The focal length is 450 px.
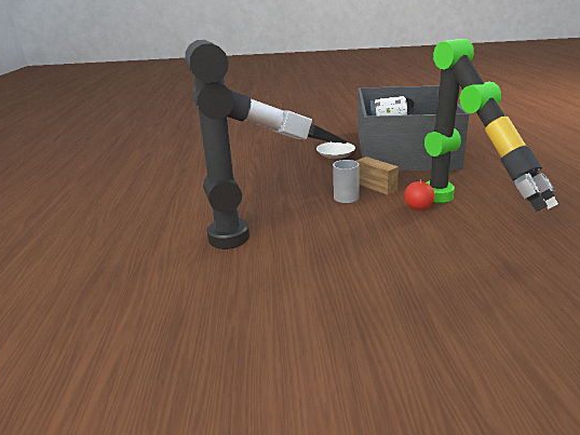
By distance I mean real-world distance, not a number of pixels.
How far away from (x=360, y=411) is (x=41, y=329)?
56.4 centimetres

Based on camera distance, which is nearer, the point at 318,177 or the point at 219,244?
the point at 219,244

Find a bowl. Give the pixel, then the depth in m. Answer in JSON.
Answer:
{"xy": [336, 149], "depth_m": 1.515}

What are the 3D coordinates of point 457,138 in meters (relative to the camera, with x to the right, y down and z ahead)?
(0.414, -0.195, 1.067)

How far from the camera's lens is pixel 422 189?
1062 millimetres

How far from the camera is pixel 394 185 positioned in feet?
3.930

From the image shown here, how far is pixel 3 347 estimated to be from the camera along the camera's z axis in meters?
0.782

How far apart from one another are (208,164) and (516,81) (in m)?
2.107

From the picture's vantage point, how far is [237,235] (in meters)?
0.992

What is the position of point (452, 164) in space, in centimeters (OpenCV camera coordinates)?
(48.9, -16.1, 130.9)

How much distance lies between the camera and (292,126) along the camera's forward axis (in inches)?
36.95

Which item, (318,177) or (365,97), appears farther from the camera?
(365,97)

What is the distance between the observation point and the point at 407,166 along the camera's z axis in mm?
1326

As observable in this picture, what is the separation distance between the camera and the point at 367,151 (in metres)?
1.316

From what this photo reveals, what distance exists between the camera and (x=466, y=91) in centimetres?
95.3

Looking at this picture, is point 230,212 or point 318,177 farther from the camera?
point 318,177

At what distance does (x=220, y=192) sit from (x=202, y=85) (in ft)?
0.714

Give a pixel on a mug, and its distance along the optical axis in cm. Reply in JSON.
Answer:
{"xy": [346, 180], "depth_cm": 113.6}

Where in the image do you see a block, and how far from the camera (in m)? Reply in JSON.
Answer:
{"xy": [378, 175], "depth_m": 1.191}

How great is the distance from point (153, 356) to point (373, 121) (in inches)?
33.98

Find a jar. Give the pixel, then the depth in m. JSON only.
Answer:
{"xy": [389, 107], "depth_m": 1.396}
